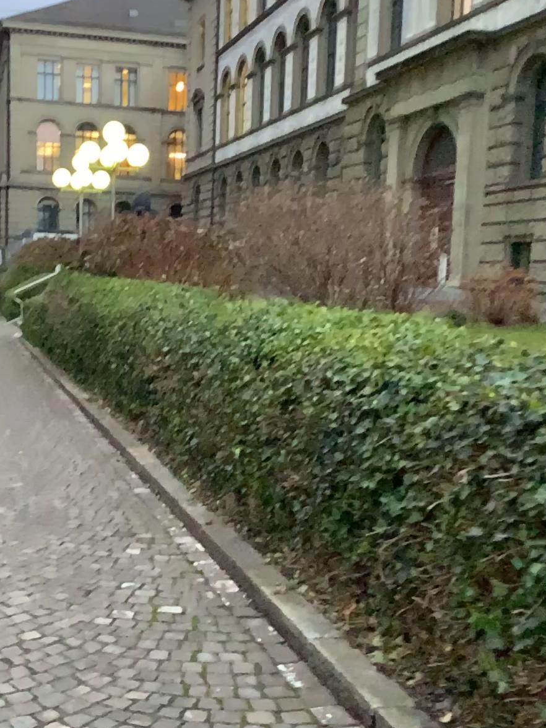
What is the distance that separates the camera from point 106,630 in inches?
158

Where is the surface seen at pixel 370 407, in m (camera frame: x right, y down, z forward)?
(0.43, 0.19, 4.33)

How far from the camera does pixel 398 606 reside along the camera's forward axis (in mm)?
3790

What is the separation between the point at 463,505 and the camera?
11.4ft

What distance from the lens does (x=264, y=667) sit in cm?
372

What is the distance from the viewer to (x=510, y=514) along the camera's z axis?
10.5 feet

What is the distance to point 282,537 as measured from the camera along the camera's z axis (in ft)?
16.1

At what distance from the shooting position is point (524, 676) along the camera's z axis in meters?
2.99

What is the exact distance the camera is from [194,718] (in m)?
3.25

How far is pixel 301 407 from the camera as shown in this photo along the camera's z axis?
4.88 m
